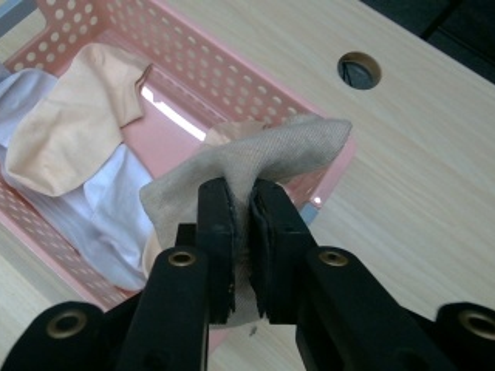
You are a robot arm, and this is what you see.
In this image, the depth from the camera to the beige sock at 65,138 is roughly 30.5 centimeters.
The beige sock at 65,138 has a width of 7.5 centimeters.
